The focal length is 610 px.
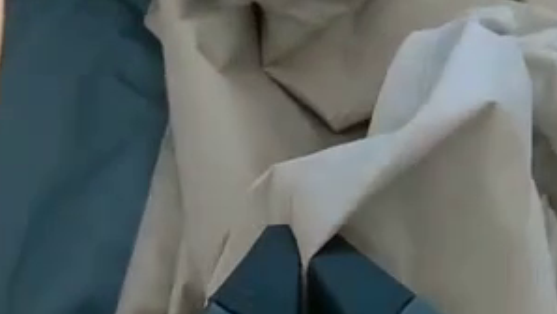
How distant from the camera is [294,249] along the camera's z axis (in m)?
0.094

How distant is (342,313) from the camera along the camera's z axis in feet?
0.244

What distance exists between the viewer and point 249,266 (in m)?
0.086

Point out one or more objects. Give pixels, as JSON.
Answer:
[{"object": "khaki garment", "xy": [285, 202]}, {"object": "dark garment", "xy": [51, 142]}]

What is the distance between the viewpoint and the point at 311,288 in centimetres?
8.7

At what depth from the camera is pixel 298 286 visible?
8.2cm

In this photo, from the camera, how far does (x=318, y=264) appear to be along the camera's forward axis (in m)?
0.089

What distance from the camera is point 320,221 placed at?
4.03 inches
